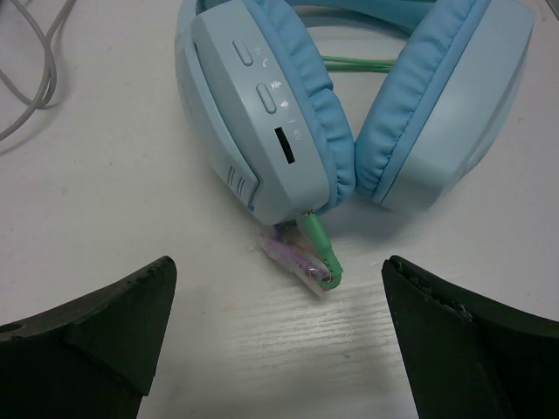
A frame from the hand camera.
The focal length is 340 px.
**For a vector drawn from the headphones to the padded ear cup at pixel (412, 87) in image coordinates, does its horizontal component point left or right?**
Right

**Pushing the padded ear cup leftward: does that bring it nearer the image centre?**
Yes

